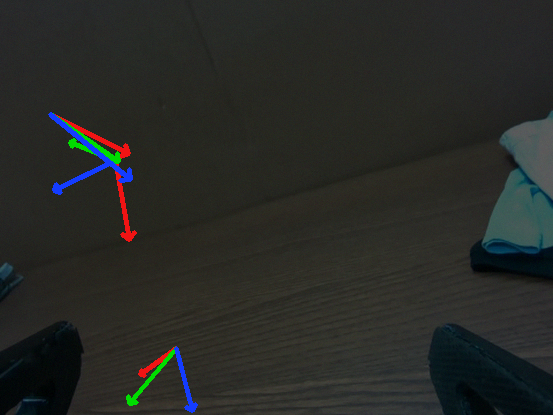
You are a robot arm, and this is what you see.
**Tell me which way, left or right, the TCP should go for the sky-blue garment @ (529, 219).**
I'd say right.

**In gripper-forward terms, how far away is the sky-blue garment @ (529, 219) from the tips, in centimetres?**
That'd be 22.4 centimeters.

